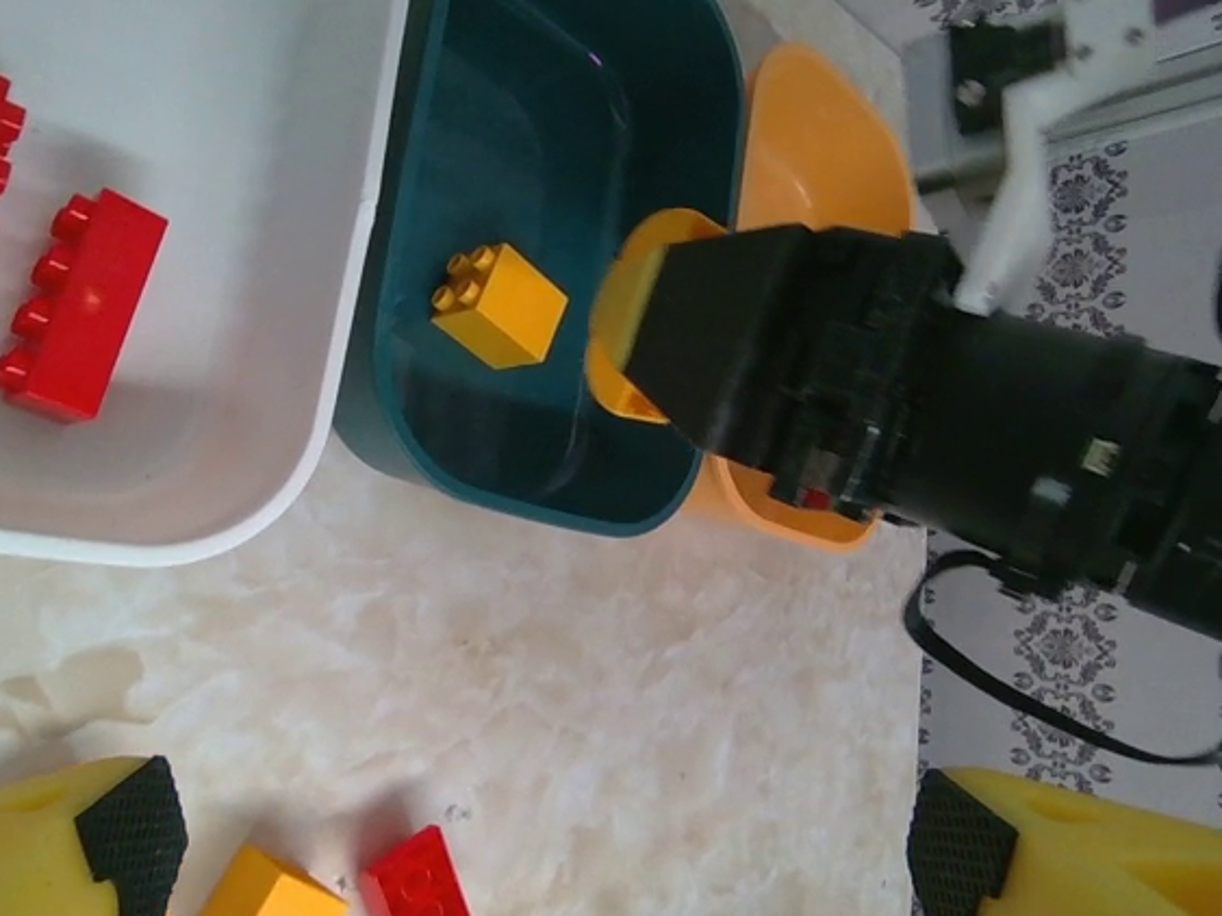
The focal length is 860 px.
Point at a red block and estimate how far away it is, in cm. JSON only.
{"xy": [92, 274], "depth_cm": 23.6}
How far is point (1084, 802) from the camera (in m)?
0.080
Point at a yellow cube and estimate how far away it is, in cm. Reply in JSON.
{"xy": [498, 307], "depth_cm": 33.2}
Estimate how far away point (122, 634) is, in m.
0.274
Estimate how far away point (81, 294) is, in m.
0.234
